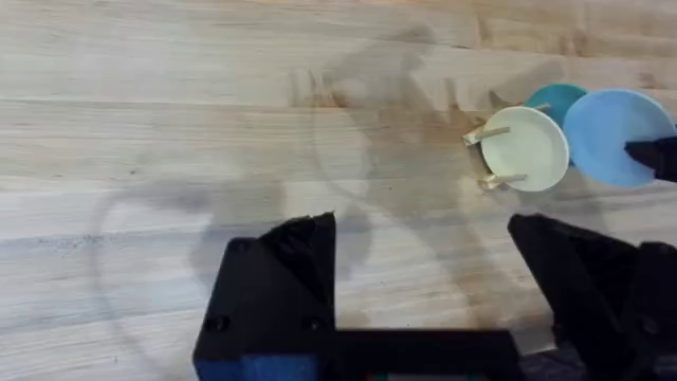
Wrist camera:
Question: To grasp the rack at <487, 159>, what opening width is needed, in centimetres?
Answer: 11.3 centimetres

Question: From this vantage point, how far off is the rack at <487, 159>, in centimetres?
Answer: 53.9 centimetres

